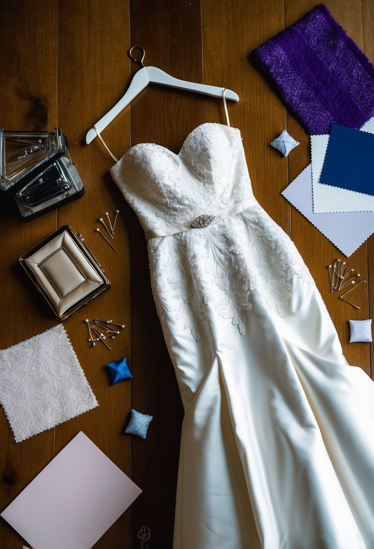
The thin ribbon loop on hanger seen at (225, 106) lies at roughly 144 centimetres from the camera.
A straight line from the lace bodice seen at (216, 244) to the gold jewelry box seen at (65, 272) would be 41 centimetres long.
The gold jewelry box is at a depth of 137 centimetres.
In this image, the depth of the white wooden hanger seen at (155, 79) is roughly 144 centimetres.
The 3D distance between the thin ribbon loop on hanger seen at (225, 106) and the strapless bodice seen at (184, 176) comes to 26 centimetres.
